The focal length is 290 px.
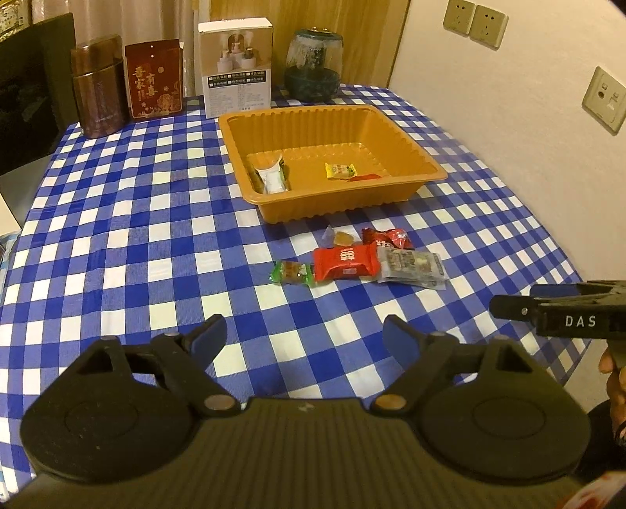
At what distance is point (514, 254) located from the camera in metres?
0.364

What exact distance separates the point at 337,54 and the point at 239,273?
0.505 metres

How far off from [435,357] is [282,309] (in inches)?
8.34

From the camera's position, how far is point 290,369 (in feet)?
0.786

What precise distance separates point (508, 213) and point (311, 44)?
49.7cm

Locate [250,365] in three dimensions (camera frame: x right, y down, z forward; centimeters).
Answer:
(-4.8, 10.3, 23.7)

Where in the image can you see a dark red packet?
(387,238)

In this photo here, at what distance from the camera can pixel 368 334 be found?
26.8 cm

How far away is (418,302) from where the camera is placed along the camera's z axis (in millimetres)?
296

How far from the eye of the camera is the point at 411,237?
14.17 inches

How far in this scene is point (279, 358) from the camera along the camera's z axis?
24.5 centimetres

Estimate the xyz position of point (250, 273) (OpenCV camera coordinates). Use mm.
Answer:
(-57, 27, 301)

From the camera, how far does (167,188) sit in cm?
36.7

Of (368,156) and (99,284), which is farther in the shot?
(368,156)

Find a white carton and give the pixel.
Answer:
[237, 67]

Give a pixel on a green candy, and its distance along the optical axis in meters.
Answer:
[292, 272], 0.292 meters

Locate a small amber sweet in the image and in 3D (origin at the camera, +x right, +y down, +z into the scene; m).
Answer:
(344, 238), at (0.045, -0.010, 0.332)

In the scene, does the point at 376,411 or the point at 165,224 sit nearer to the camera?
the point at 376,411

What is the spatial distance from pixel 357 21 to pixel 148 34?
3.417 ft

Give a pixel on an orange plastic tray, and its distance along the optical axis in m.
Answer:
[411,149], 0.397 m

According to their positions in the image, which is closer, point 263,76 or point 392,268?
point 392,268

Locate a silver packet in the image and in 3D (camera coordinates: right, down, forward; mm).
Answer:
[413,266], at (117, 21, 300)

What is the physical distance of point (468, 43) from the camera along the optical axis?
17.66 inches
